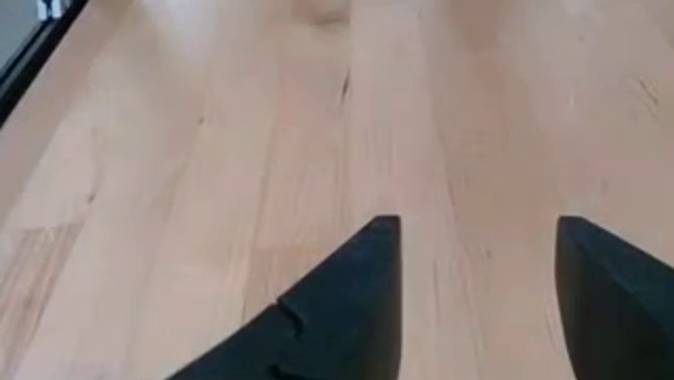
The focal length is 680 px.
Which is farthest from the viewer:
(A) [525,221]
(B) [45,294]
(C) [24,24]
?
(C) [24,24]

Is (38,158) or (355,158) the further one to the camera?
(38,158)

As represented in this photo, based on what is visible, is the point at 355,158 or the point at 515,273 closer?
the point at 515,273

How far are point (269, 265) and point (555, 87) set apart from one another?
181 millimetres

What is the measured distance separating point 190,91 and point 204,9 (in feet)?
0.385

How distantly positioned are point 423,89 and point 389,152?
56mm

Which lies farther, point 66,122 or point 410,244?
point 66,122

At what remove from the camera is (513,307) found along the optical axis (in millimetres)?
269

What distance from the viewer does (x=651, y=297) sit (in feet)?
0.246

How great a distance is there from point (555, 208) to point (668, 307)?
0.237 m

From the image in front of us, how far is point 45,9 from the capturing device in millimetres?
589

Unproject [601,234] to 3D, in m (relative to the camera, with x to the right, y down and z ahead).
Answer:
(0.038, 0.006, 0.095)

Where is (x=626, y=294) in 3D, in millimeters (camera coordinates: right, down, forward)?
(34, 12, 77)

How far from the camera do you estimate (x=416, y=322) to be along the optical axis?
276mm

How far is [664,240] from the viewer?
272 mm

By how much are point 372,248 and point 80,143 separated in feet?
1.243

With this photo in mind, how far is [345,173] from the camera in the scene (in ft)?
1.160

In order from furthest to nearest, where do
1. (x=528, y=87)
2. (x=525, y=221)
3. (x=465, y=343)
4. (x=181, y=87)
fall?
(x=181, y=87) > (x=528, y=87) > (x=525, y=221) > (x=465, y=343)

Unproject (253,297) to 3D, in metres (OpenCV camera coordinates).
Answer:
(-0.035, 0.046, 0.307)

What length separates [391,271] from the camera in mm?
85

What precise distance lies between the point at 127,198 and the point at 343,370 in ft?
1.105

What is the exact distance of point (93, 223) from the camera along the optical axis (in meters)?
0.372

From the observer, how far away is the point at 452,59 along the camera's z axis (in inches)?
16.08
